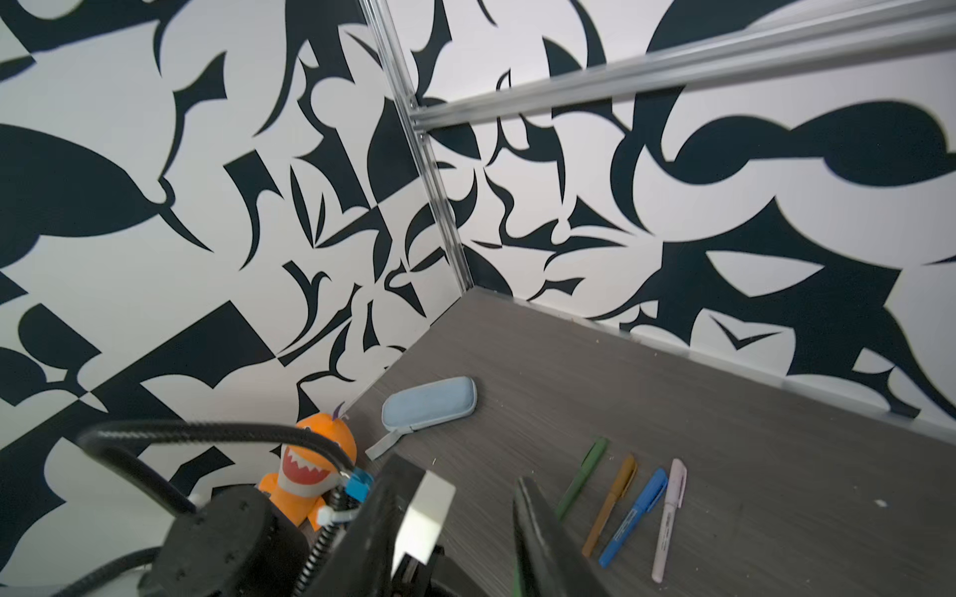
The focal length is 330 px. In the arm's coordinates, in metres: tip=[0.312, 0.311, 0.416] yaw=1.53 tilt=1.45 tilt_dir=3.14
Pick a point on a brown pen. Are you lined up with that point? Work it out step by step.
Brown pen: pixel (629, 469)
Where the gripper would land, going straight down: below the picture
Gap right in the picture ≈ 0.112 m
Gap up in the picture ≈ 0.208 m
Picture right, in the arm's axes = (cos(yaw), sin(yaw)) = (cos(1.53), sin(1.53)) = (0.041, 0.999)
Picture up, in the arm's axes = (-sin(yaw), cos(yaw)) = (-0.999, 0.041)
Move = gap right * picture right + gap up * picture up = 0.112 * (0.041, 0.999) + 0.208 * (-0.999, 0.041) = (-0.203, 0.120) m
New position = tip + move = (0.312, 0.311) + (-0.203, 0.120) = (0.109, 0.431) m
Distance to move = sqrt((-0.203)^2 + 0.120^2) = 0.236 m
Lined up (within 0.02 m)? 0.236 >= 0.02, so no
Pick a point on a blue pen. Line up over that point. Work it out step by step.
Blue pen: pixel (652, 492)
Where the gripper would land, going straight down: below the picture
Gap right in the picture ≈ 0.129 m
Gap up in the picture ≈ 0.178 m
Picture right, in the arm's axes = (cos(yaw), sin(yaw)) = (cos(1.53), sin(1.53)) = (0.041, 0.999)
Picture up, in the arm's axes = (-sin(yaw), cos(yaw)) = (-0.999, 0.041)
Move = gap right * picture right + gap up * picture up = 0.129 * (0.041, 0.999) + 0.178 * (-0.999, 0.041) = (-0.173, 0.136) m
New position = tip + move = (0.312, 0.311) + (-0.173, 0.136) = (0.139, 0.447) m
Distance to move = sqrt((-0.173)^2 + 0.136^2) = 0.220 m
Lined up already (within 0.02 m)? 0.220 >= 0.02, so no
